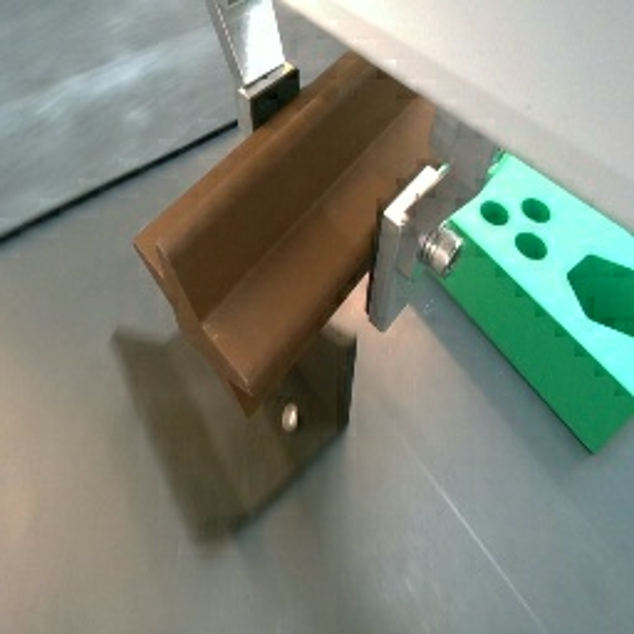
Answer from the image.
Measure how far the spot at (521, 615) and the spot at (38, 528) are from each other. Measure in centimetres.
about 27.7 centimetres
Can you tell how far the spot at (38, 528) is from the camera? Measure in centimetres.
about 22.9 centimetres
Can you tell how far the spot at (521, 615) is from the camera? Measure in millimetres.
about 204 millimetres
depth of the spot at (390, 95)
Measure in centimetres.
about 15.6 centimetres
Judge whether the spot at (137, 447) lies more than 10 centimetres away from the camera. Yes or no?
yes
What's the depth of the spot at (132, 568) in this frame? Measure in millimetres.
about 218 millimetres
